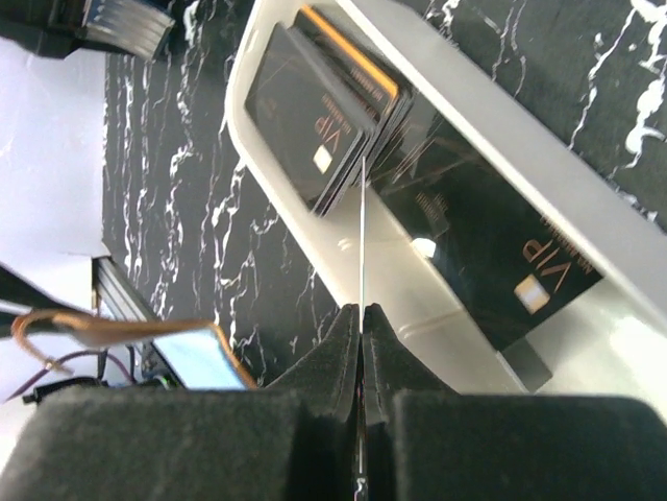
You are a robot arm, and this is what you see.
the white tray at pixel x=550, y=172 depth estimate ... 6.1 inches
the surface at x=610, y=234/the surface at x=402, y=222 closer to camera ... The surface at x=610, y=234
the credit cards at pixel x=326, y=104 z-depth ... 8.4 inches
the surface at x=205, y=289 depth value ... 19.4 inches
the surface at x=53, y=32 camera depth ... 17.8 inches
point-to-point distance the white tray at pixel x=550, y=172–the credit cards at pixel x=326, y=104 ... 4.2 inches
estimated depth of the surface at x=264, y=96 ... 9.8 inches
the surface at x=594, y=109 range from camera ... 7.4 inches
